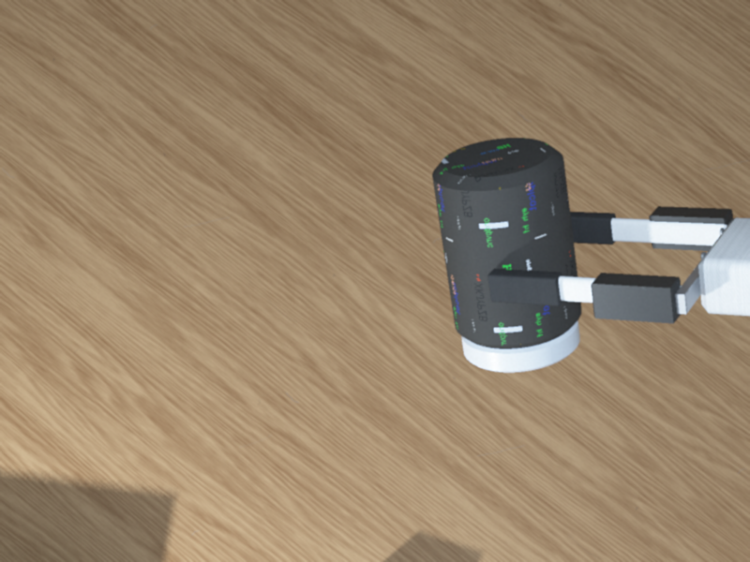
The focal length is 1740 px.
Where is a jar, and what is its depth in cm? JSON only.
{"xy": [509, 230], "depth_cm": 97.8}
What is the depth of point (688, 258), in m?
1.324
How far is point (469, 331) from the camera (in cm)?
101.8
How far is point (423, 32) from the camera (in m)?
1.377
